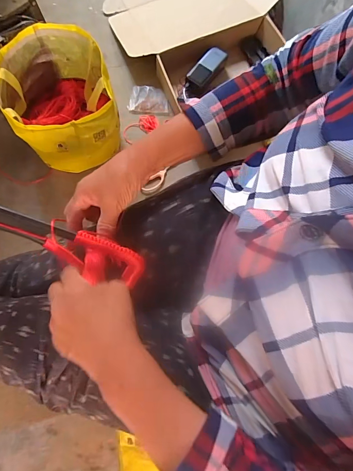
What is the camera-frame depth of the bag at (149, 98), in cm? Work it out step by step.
Edges: (127, 106), (170, 108)
Real span across the line of sight ≈ 12.2 cm
Span in the image = sqrt((170 - 127)^2 + (108 - 106)^2) = 43 px
Focal length ≈ 310 px
Distance = focal length * real span / span in the image = 310 * 12.2 / 43 = 88.0 cm
